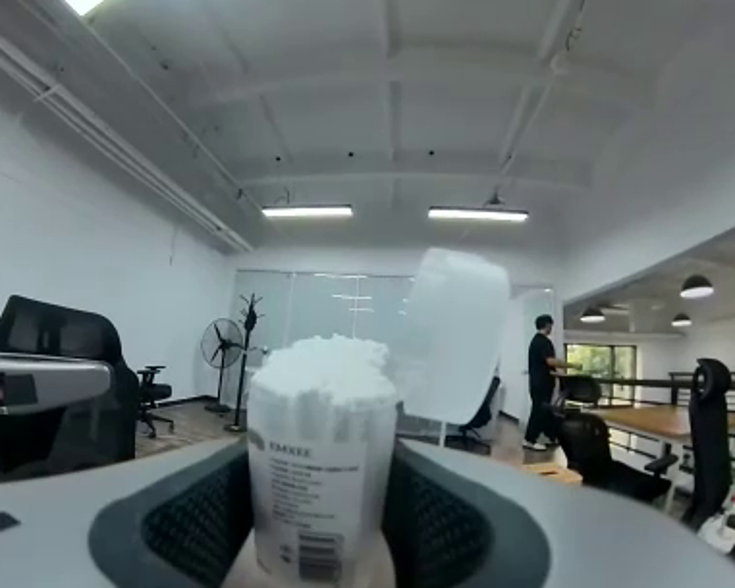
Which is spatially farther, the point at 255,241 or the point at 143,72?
the point at 255,241

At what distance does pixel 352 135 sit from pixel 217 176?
197.4cm

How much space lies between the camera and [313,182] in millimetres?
4052

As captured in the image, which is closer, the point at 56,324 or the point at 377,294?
the point at 56,324

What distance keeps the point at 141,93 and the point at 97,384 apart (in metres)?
3.56

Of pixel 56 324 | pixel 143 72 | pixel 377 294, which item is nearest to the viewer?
pixel 56 324

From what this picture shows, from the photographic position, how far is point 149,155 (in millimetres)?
2560

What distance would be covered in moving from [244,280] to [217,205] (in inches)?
52.52

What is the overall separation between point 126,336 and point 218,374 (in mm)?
1771

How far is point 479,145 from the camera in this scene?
3.31 m

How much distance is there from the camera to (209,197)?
3664 mm

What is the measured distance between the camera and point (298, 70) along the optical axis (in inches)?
91.68

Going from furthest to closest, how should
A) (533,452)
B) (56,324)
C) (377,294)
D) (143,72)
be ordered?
(377,294)
(533,452)
(143,72)
(56,324)

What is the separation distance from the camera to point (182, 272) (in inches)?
138.00

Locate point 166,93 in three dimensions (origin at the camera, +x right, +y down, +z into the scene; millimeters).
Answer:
(-2120, -2263, 2365)

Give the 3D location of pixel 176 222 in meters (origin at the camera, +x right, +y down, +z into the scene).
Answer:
(-2.561, -0.996, 3.368)

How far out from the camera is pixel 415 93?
2.66 metres

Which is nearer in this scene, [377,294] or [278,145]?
[278,145]

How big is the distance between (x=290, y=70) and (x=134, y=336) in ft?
11.03

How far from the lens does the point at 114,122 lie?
2.03 metres

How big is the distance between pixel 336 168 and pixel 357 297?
6.133 feet

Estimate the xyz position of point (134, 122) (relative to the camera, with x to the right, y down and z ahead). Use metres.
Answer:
(-2.455, -1.918, 2.274)

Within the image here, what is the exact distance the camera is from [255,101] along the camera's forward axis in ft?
8.91
